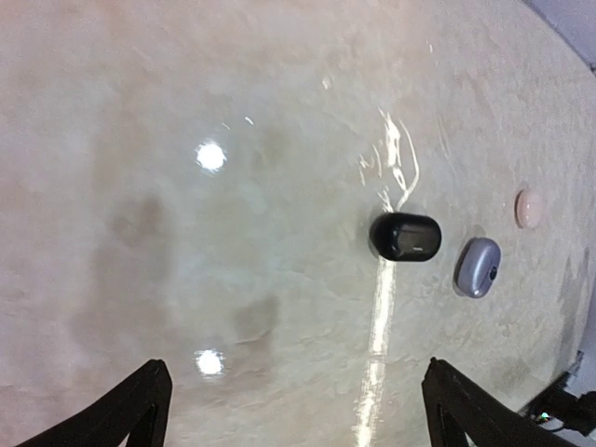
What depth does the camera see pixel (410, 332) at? roughly 11.0 inches
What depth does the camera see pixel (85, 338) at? roughly 7.0 inches
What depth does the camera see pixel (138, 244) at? roughly 7.5 inches
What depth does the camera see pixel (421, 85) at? roughly 10.2 inches
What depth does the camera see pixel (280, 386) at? roughly 9.2 inches
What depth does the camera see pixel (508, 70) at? roughly 12.3 inches
